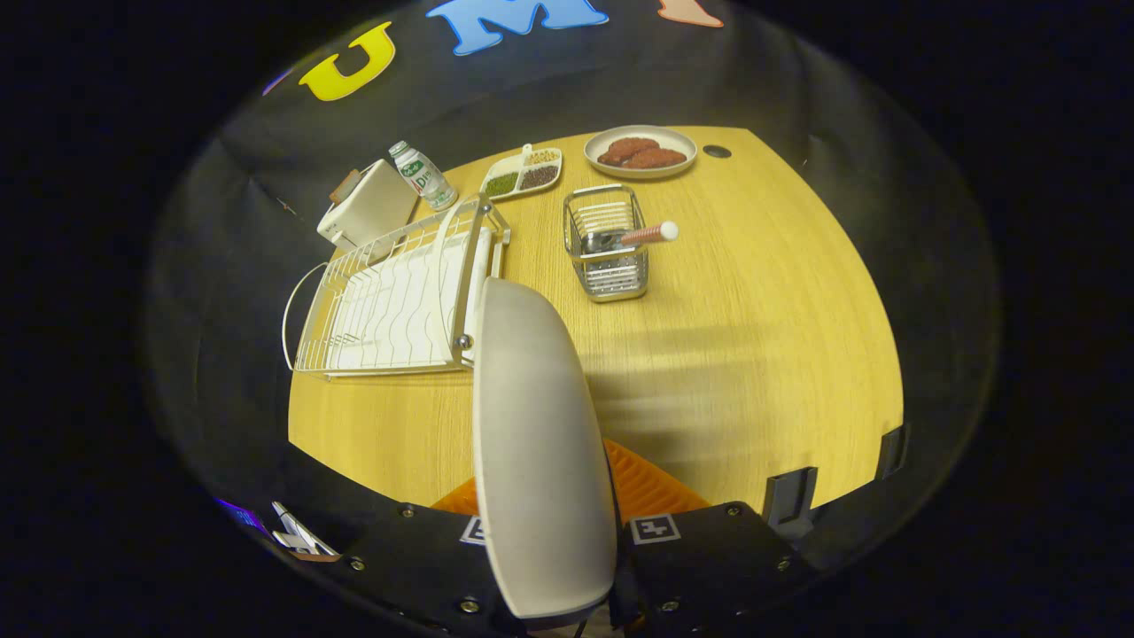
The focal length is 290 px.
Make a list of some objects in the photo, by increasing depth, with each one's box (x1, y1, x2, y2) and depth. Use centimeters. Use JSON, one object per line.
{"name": "brush with pink handle", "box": [619, 221, 679, 246], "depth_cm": 17.7}
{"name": "white green bottle", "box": [390, 141, 457, 212], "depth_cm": 37.2}
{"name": "brown food item", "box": [623, 148, 687, 169], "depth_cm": 38.6}
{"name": "white dish rack", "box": [281, 193, 510, 377], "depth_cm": 39.6}
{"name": "brown food item", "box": [598, 137, 659, 166], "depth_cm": 40.9}
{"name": "white divided dish", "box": [324, 228, 492, 376], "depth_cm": 41.3}
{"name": "white box", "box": [317, 160, 418, 251], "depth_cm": 42.2}
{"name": "white divided dish", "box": [480, 144, 563, 201], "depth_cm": 47.4}

